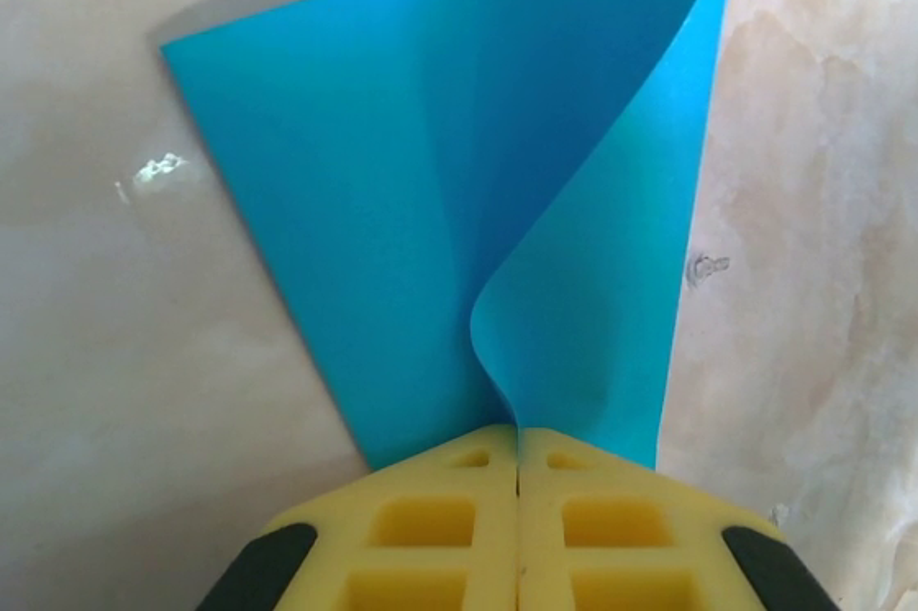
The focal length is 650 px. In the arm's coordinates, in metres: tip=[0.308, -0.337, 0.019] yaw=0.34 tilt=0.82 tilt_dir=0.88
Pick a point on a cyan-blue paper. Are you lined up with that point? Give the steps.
Cyan-blue paper: pixel (453, 140)
Going straight down, the gripper lands at: (501, 449)
Error right in the image ≈ -0.013 m
Error up in the image ≈ 0.045 m
Image right, in the arm's axes = (cos(yaw), sin(yaw)) = (cos(0.34), sin(0.34)) = (0.943, 0.333)
Image up, in the arm's axes = (-sin(yaw), cos(yaw)) = (-0.333, 0.943)
Move = error right * image right + error up * image up = -0.013 * (0.943, 0.333) + 0.045 * (-0.333, 0.943) = (-0.027, 0.038) m
Target = tip + move = (0.308, -0.337) + (-0.027, 0.038) = (0.281, -0.299) m
Distance to move = sqrt((-0.027)^2 + 0.038^2) = 0.047 m
Lined up (within 0.02 m)? 0.047 >= 0.02, so no
